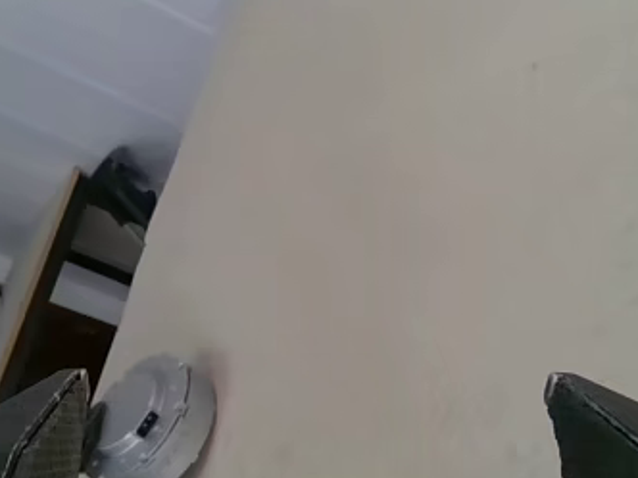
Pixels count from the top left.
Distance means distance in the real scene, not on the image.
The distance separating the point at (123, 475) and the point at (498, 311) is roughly 25.9 cm.
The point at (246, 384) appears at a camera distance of 45.0 cm.
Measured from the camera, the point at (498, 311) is 28.4 cm away.
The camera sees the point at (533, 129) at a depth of 31.2 cm.
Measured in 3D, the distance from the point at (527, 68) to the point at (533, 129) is 3.7 cm.
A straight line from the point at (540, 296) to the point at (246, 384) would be 22.7 cm long.
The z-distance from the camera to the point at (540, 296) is 26.9 cm.
